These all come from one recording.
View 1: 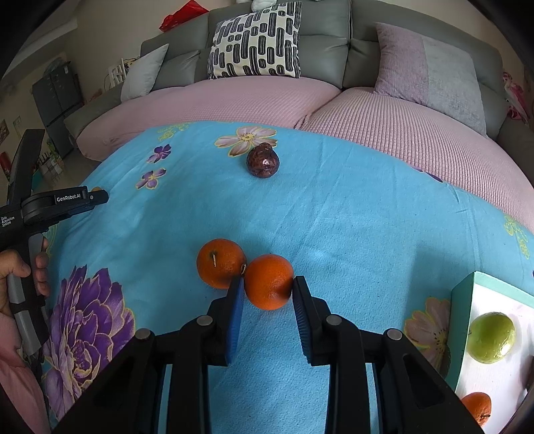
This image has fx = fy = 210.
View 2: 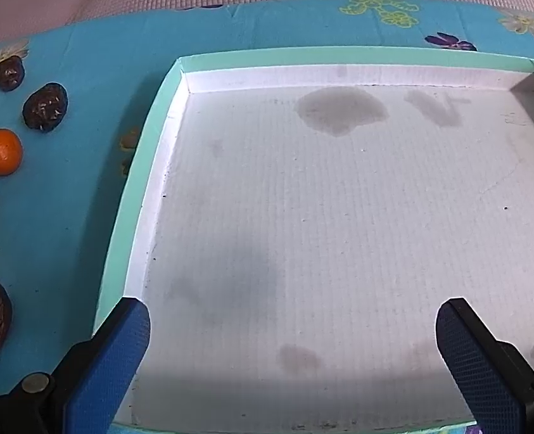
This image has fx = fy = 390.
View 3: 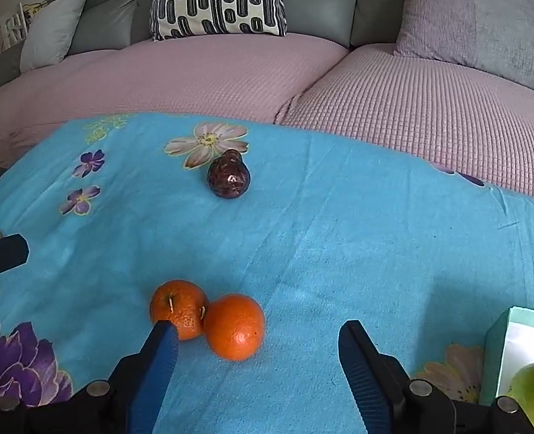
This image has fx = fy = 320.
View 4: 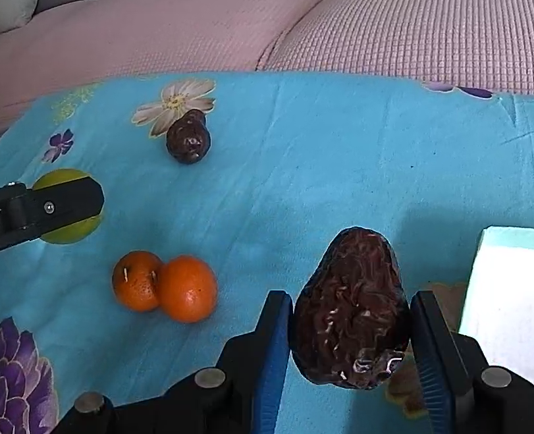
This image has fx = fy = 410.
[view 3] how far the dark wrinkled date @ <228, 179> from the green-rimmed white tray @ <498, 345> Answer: 8.5 in
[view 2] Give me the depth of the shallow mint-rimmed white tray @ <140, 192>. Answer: 7.7 in
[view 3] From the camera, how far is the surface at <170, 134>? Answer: 13.3 in
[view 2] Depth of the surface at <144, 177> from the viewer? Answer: 8.0 in
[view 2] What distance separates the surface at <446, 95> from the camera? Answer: 10.0 in
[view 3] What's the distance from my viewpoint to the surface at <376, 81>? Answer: 17.2 in
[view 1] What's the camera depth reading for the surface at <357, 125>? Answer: 11.9 in
